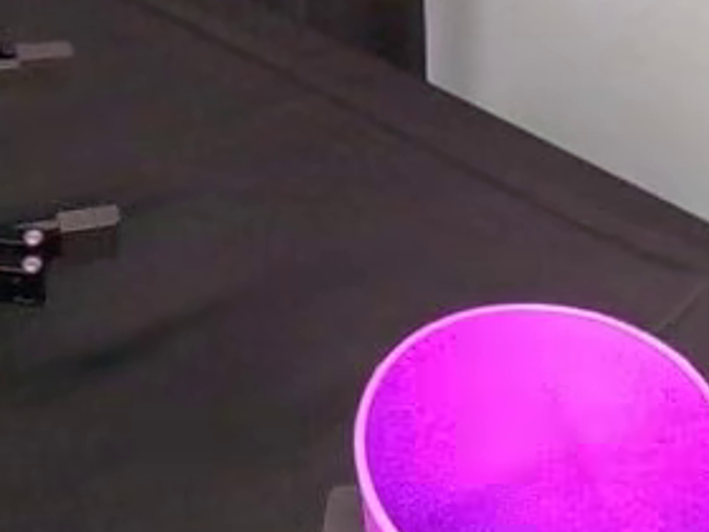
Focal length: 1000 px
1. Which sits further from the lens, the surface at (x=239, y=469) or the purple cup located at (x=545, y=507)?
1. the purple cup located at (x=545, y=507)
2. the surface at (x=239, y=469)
2
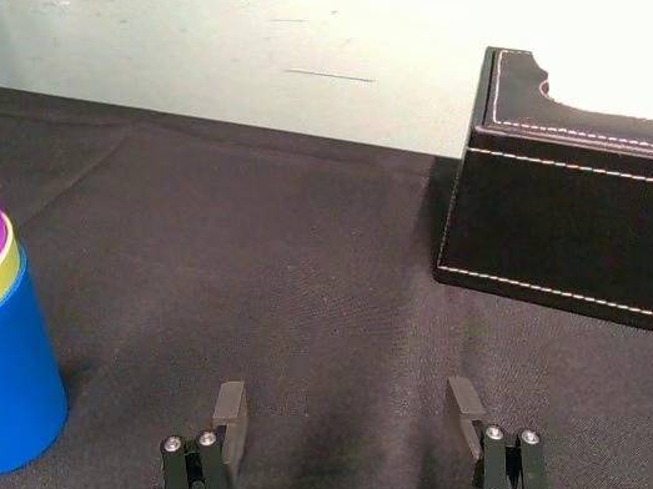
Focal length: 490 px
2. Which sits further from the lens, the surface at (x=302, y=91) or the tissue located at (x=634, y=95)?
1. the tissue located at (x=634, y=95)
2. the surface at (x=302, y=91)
2
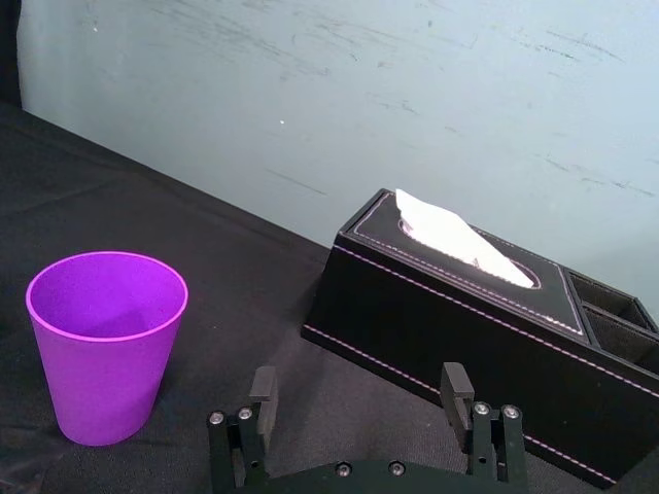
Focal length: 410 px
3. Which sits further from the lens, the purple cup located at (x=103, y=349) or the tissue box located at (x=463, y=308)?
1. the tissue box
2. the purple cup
1
